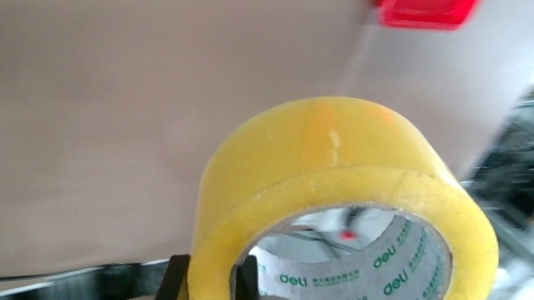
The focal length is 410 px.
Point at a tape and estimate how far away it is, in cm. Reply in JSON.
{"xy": [307, 155], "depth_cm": 12.8}
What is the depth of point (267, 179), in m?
0.127
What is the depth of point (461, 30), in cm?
92.3
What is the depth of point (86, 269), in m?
0.808
